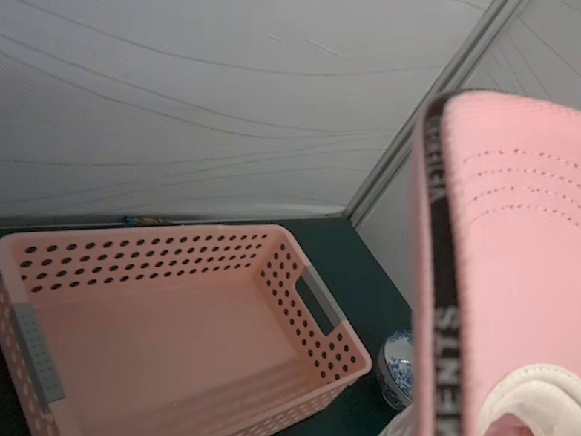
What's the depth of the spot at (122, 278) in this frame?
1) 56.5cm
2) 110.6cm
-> 1)
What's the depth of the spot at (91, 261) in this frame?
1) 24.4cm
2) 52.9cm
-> 2)
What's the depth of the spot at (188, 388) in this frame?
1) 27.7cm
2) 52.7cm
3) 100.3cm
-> 2)
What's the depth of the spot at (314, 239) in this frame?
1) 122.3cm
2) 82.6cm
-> 2)
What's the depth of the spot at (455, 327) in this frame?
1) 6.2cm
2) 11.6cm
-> 1)
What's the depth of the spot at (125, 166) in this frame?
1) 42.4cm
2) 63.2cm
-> 2)
